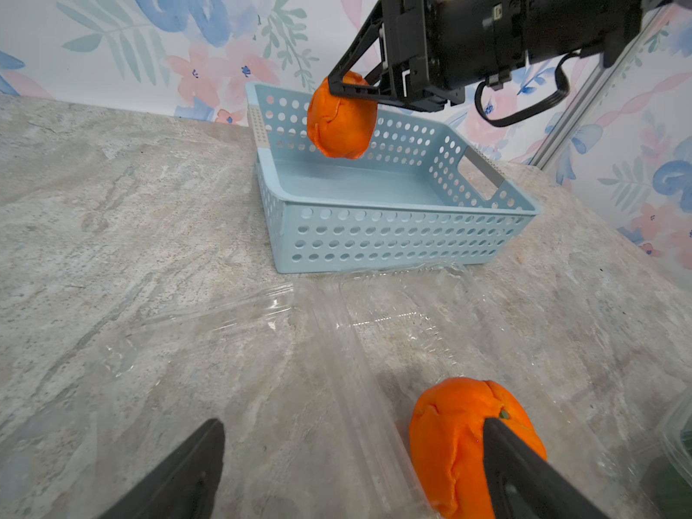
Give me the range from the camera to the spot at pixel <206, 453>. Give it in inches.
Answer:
3.3 in
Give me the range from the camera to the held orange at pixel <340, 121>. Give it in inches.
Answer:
10.5 in
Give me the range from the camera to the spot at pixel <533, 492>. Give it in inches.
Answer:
2.6 in
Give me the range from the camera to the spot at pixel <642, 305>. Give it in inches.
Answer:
16.5 in
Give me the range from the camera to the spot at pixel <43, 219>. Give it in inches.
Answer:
9.6 in
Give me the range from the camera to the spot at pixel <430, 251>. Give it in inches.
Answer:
12.1 in
